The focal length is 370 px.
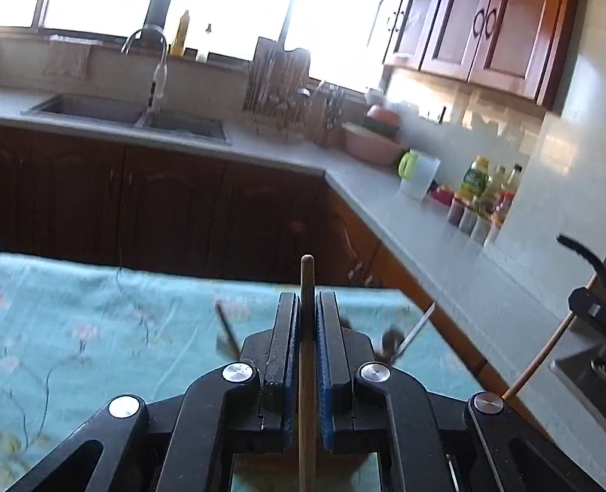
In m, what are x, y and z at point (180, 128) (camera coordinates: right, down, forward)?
(-0.465, -0.437, 1.290)

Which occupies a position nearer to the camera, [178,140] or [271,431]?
[271,431]

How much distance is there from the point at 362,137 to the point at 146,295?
4.397 feet

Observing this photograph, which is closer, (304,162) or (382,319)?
(382,319)

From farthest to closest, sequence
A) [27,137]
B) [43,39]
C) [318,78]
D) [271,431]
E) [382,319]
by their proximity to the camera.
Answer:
[318,78] > [43,39] > [27,137] > [382,319] > [271,431]

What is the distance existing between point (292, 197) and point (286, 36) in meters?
0.96

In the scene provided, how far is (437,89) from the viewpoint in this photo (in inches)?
61.94

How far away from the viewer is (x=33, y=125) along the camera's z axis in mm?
941

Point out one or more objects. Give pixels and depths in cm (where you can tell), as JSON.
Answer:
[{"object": "chopstick", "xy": [305, 390]}, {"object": "floral cloth", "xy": [82, 342], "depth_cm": 41.5}]

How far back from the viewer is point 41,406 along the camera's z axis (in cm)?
30.9

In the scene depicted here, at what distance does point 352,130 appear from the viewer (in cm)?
166.3

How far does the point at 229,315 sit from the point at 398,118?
1.47 m

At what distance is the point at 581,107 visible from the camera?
0.69 meters

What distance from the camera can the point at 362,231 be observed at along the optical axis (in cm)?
105.8

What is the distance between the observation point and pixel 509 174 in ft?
3.80

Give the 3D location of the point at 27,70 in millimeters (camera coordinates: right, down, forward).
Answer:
(-1295, -778, 1220)

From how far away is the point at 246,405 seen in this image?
74 millimetres

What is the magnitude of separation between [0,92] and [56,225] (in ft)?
2.37
